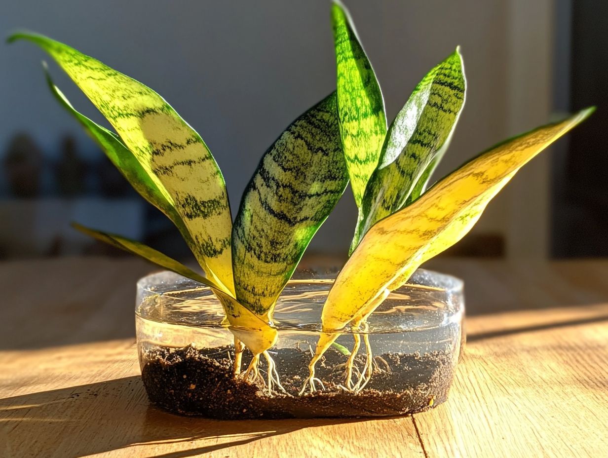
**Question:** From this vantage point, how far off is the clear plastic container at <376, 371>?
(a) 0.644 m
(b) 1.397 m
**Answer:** (a) 0.644 m

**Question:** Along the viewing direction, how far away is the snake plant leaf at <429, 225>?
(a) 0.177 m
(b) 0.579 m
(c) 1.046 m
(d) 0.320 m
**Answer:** (b) 0.579 m

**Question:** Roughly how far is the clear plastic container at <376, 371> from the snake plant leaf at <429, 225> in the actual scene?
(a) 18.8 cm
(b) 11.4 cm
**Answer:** (b) 11.4 cm

